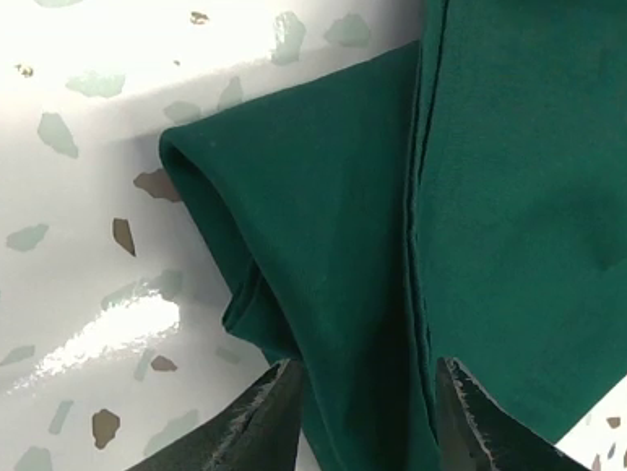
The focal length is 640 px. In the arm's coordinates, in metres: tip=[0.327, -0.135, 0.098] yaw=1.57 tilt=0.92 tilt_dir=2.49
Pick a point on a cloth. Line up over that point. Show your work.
Cloth: pixel (486, 195)
Spot straight below the gripper: (263, 321)
Gap right in the picture ≈ 0.068 m
Gap up in the picture ≈ 0.036 m
Picture right, in the arm's axes = (cos(yaw), sin(yaw)) = (cos(1.57), sin(1.57)) = (0.001, 1.000)
Picture up, in the arm's axes = (-sin(yaw), cos(yaw)) = (-1.000, 0.001)
Move = gap right · picture right + gap up · picture up = 0.068 · (0.001, 1.000) + 0.036 · (-1.000, 0.001) = (-0.036, 0.068) m
Goal = tip + move = (0.327, -0.135) + (-0.036, 0.068) = (0.291, -0.067) m
Length of the move = √((-0.036)² + 0.068²) = 0.077 m
Lined up before moving (within 0.02 m)? 0.077 ≥ 0.02, so no
